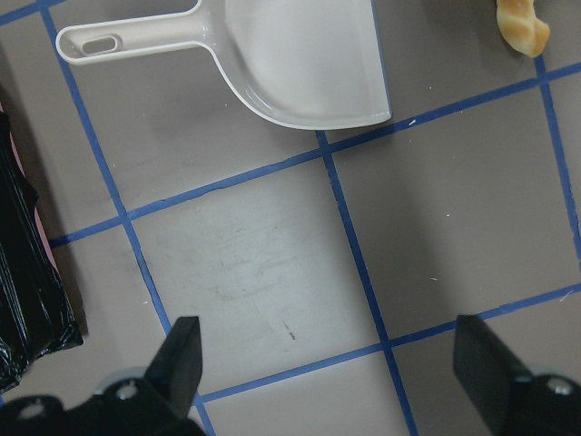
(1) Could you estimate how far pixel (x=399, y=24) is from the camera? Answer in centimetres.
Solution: Depth: 43.8 cm.
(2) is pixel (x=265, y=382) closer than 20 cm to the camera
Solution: No
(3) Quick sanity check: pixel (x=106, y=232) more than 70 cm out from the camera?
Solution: No
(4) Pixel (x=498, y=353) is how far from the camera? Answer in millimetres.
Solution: Roughly 114 mm from the viewpoint.
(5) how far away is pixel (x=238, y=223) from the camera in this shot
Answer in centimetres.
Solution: Close to 47.9 cm.
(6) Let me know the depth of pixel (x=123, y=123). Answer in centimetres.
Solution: Roughly 46.2 cm from the viewpoint.
